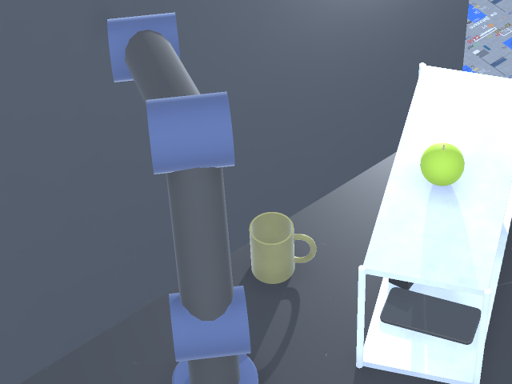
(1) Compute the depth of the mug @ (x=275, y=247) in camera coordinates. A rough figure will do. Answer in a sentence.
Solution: I'd say 2.3 metres.
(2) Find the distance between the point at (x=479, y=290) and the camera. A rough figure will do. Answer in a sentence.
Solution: That's 2.1 metres.
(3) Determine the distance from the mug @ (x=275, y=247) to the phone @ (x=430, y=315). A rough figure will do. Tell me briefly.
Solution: Best guess: 0.3 metres.
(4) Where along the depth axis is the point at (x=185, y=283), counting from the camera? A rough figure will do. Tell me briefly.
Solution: Close to 2.1 metres.
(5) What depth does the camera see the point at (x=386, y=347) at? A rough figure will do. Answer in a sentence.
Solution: Its depth is about 2.3 metres.
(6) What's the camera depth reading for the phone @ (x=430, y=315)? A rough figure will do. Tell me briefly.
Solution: Roughly 2.3 metres from the viewpoint.
